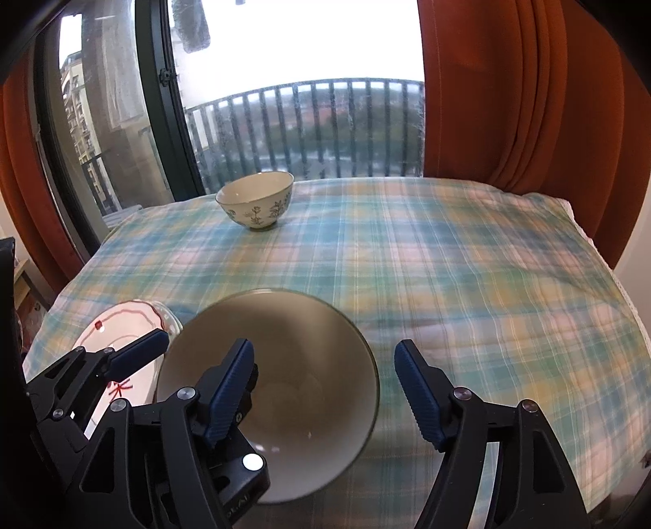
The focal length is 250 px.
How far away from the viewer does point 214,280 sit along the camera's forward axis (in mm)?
311

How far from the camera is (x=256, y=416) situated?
15.5cm

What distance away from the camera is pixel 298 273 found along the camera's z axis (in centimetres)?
30.7

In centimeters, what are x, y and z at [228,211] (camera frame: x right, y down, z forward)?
(-13.8, -9.8, 33.9)

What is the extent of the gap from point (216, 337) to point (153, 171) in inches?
99.71

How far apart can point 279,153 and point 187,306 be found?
527 millimetres

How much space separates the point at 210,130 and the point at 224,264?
20.54 inches

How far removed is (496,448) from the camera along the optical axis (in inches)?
5.25

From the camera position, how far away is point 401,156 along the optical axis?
0.596 meters

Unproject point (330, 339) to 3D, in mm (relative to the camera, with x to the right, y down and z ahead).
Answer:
(4, 36, 147)

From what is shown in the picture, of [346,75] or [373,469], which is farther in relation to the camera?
[346,75]

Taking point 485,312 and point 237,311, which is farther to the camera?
point 485,312

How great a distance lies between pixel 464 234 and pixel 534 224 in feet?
0.646

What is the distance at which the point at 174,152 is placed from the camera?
572 mm

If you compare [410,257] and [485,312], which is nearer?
[485,312]

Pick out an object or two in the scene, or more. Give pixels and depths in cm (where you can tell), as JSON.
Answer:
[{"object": "large beige bowl", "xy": [302, 357], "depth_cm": 15.7}, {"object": "table", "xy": [468, 265], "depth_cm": 28.8}, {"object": "small floral bowl", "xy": [254, 200]}]

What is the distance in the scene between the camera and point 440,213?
38.4 centimetres

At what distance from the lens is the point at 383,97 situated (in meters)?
0.488
